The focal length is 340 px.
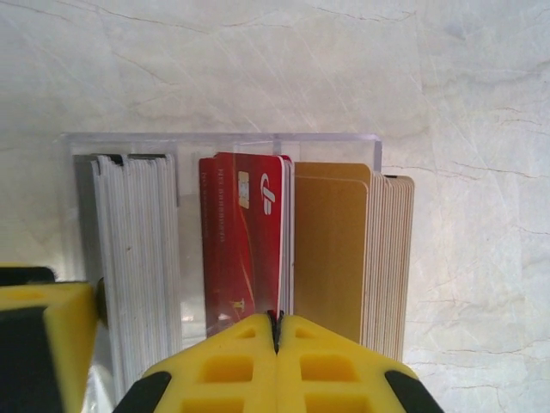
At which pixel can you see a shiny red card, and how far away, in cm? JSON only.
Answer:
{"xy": [241, 241], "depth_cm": 12.1}

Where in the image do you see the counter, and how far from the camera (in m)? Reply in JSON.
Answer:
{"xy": [258, 60], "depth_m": 0.158}

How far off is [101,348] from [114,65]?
0.113 metres

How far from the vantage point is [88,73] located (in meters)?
0.142

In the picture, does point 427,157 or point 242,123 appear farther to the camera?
point 427,157

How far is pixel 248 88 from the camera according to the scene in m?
0.159

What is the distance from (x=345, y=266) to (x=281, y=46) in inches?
4.39

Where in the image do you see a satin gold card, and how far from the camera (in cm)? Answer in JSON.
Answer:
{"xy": [331, 249], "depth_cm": 10.6}

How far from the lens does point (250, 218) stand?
0.374 feet

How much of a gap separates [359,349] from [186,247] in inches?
4.36

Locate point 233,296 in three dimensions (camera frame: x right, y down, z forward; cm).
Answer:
(-1.5, 3.4, 13.1)

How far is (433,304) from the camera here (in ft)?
0.676

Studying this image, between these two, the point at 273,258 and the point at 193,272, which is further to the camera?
the point at 193,272

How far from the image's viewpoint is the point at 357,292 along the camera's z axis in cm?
10.1

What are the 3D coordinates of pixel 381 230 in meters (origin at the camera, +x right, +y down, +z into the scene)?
(0.032, 0.007, 0.099)

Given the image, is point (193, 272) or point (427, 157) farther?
point (427, 157)

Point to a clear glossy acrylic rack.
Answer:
[223, 139]

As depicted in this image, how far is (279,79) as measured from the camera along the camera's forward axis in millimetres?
162

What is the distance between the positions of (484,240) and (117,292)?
0.684ft

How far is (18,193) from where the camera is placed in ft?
0.468

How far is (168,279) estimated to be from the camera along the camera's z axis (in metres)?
0.108
